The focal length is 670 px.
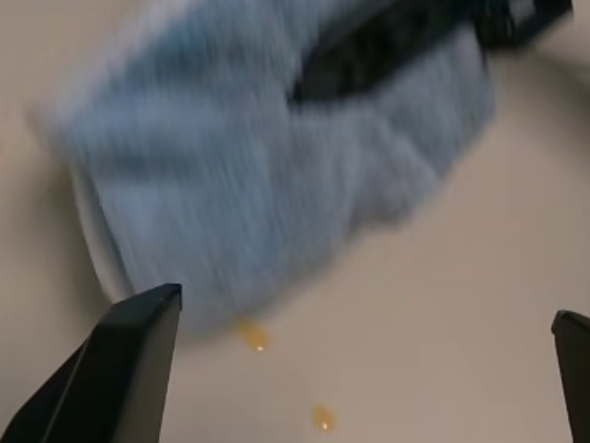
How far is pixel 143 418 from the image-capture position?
9.5 centimetres

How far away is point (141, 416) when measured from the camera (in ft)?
0.309

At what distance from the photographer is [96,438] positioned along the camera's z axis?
79mm

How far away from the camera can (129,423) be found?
0.287 ft

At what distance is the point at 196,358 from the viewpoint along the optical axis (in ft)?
0.905

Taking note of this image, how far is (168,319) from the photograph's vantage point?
0.112 m

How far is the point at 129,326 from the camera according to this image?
0.100 metres
